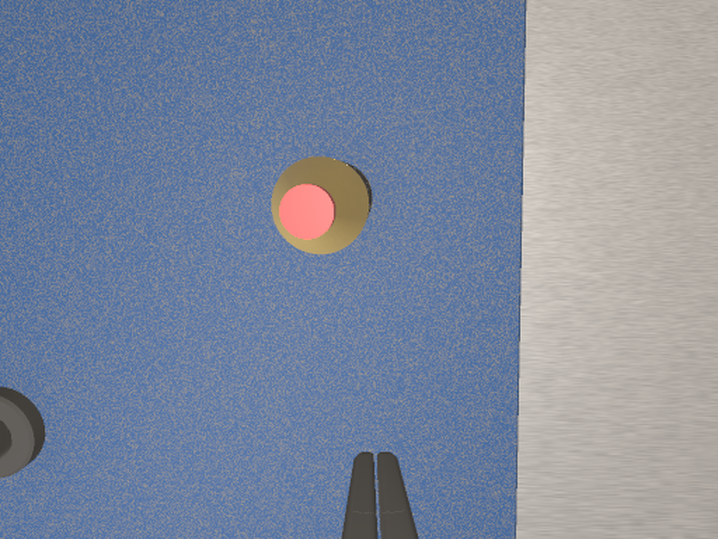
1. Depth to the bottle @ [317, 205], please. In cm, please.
The bottle @ [317, 205] sits about 28.5 centimeters away.
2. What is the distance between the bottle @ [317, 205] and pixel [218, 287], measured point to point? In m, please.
It's about 0.242 meters.
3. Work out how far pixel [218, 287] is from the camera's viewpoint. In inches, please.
Estimated at 19.4 inches.
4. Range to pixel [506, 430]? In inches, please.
Roughly 19.9 inches.
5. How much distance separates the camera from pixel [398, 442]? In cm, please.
51.3 centimeters or so.
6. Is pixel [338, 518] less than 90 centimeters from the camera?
Yes.
